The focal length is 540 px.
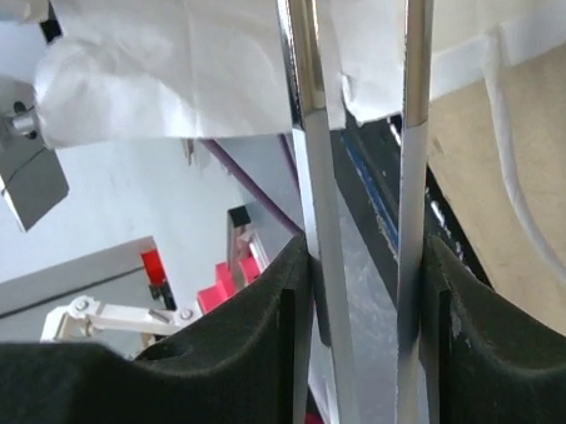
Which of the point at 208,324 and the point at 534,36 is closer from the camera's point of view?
the point at 208,324

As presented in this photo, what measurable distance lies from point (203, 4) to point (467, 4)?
9.9cm

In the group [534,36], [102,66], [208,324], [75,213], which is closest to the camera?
[208,324]

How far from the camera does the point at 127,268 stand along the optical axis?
288.5cm

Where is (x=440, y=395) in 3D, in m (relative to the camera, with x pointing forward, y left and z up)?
(0.116, -0.034, -0.040)

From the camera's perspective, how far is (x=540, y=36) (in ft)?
0.556

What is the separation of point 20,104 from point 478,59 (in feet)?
3.935

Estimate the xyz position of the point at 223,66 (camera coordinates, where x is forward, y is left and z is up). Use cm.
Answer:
(19.9, 2.1, 5.3)

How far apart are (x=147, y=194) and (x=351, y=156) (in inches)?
102.90

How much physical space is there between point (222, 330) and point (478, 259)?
0.672 ft

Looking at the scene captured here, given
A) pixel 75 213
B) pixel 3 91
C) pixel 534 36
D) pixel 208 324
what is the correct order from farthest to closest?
pixel 75 213 > pixel 3 91 > pixel 534 36 > pixel 208 324

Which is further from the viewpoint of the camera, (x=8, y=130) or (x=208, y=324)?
(x=8, y=130)

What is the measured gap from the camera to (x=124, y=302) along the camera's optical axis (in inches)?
112.98

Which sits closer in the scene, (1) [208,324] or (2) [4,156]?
(1) [208,324]

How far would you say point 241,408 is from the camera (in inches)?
2.87

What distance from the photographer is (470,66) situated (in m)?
0.210

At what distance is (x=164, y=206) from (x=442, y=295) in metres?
2.828

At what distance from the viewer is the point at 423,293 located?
0.124 metres

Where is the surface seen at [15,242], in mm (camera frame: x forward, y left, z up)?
(2714, 1207, -133)

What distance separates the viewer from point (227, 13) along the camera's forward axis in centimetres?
19.6

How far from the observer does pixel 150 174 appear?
2.903 m

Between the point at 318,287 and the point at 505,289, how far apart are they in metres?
0.154

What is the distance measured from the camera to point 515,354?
0.216 feet
